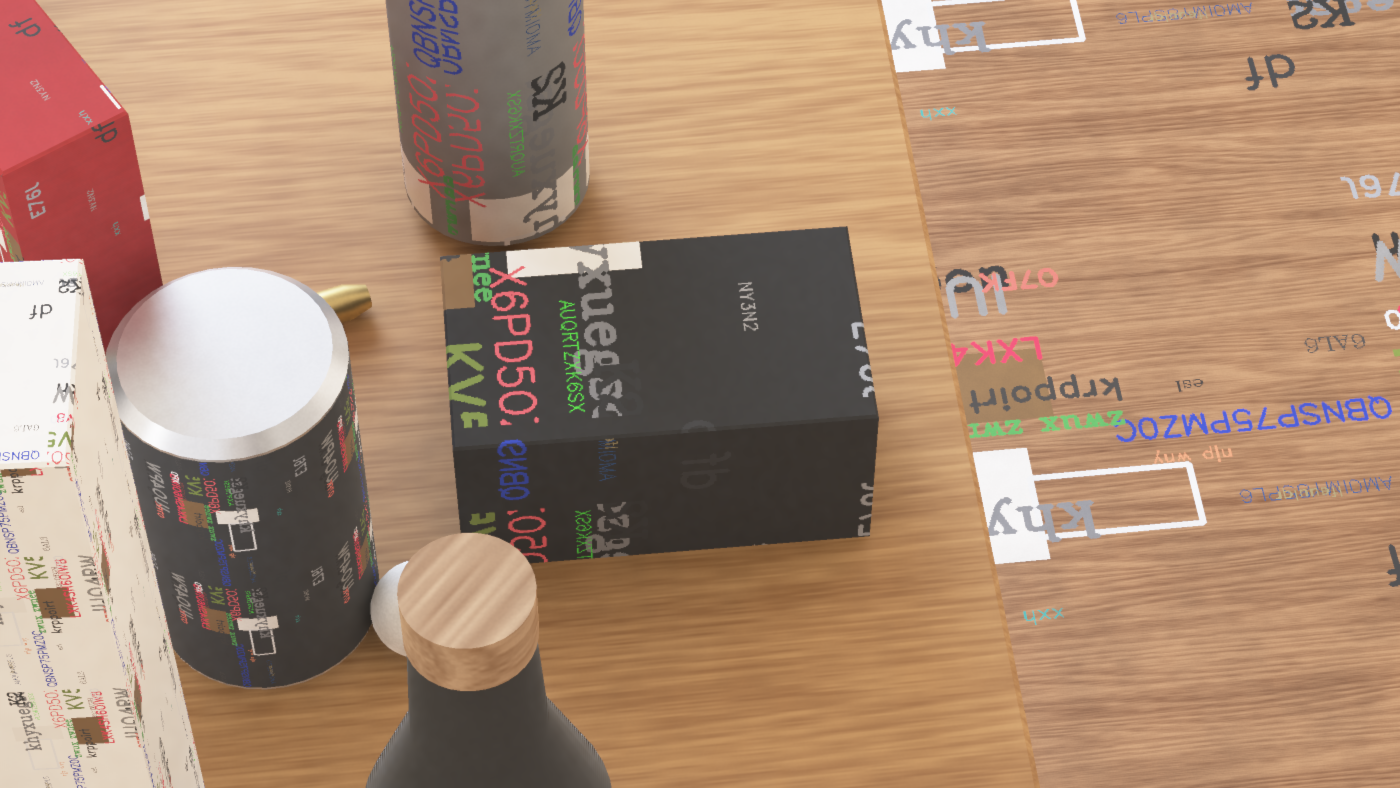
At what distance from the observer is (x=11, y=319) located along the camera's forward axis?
66.6 cm

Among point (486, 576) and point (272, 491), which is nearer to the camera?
point (486, 576)

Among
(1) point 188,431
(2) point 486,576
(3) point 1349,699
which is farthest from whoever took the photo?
(3) point 1349,699

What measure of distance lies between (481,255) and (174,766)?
243 millimetres

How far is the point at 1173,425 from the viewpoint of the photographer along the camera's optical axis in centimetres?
196.0

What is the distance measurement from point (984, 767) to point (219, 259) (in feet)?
0.996

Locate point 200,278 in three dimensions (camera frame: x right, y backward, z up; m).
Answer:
(-0.137, -0.900, 0.032)

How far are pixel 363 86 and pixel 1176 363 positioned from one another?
972mm

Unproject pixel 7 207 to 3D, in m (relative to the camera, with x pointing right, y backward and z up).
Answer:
(-0.183, -0.868, 0.049)

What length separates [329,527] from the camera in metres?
0.913

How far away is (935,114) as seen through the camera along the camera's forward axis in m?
2.109

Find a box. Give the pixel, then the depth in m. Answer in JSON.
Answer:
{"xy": [661, 394], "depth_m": 0.952}

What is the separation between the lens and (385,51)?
1117 millimetres

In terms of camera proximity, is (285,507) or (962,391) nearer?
(285,507)

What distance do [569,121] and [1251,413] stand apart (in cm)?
101.1

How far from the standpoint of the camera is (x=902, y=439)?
1.019 m

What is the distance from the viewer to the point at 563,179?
3.435ft

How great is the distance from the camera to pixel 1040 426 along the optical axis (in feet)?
6.427
